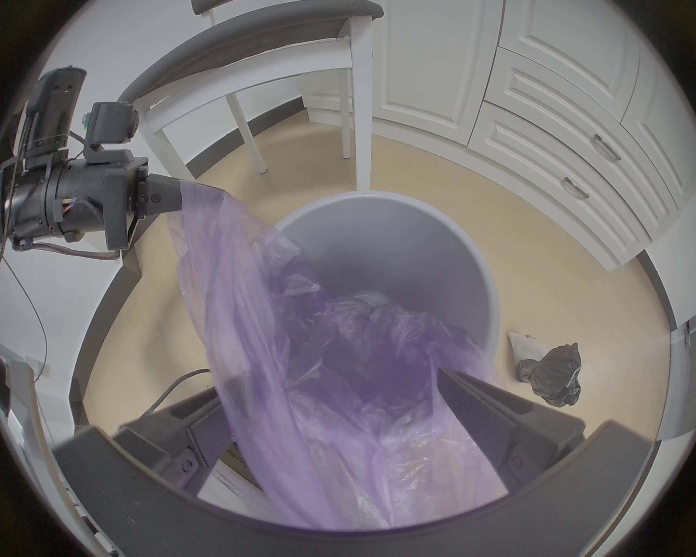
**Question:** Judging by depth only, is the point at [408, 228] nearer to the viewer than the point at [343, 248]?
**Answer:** yes

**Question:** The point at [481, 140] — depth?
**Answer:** 457 mm

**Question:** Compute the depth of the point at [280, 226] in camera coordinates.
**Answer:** 182 mm

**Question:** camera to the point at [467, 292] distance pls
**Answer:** 163 mm

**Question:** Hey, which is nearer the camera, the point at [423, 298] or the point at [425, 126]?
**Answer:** the point at [423, 298]

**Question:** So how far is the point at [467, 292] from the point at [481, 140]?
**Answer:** 651 mm

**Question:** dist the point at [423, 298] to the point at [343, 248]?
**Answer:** 129 mm

